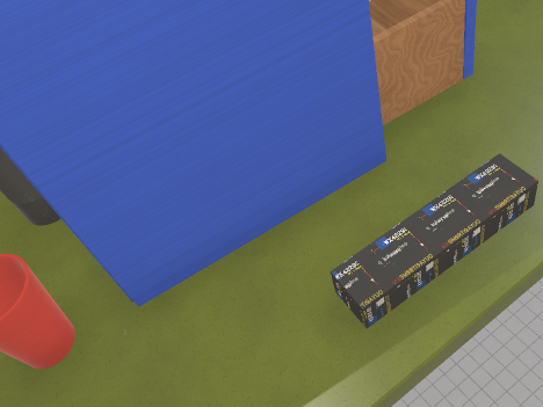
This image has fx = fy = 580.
Is the gap between the camera and the spot at (x=165, y=257) smaller than 29 in? Return a boolean. true
which is nearer, the box at (x=433, y=239) or the spot at (x=433, y=173) the box at (x=433, y=239)
What's the distance from my viewpoint to the cup at (x=23, y=325) in inches? No need to be exact. 18 in
Range to the spot at (x=277, y=202) in inches? No need to be exact. 21 in
Please tell me the depth of the spot at (x=27, y=335) as seen from the camera. I need it in inches. No need to be exact. 19 in
The spot at (x=440, y=21) is less than 50 in from camera, true? Return a boolean. true
Give me the depth of the spot at (x=402, y=213). I need it in inches. No need to be exact. 21 in
